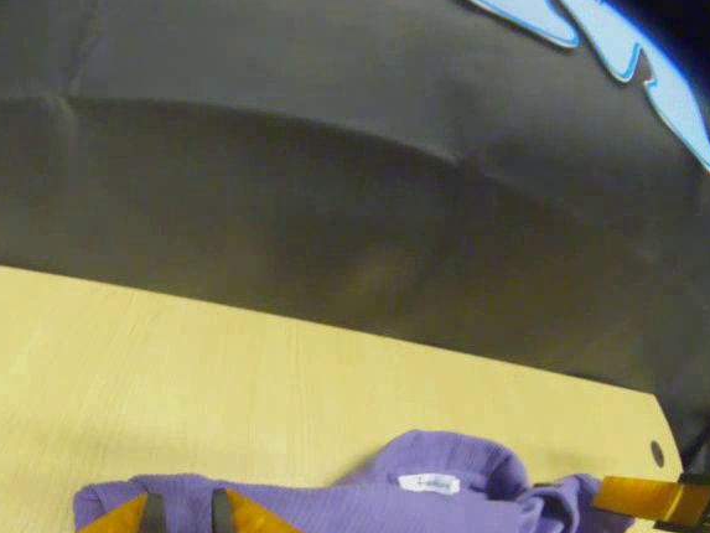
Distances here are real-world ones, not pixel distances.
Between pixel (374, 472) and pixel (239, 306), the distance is 8.4 inches.
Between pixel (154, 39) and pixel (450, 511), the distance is 16.2 inches.
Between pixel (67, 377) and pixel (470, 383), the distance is 14.3 inches.
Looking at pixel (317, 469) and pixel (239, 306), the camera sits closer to pixel (317, 469).
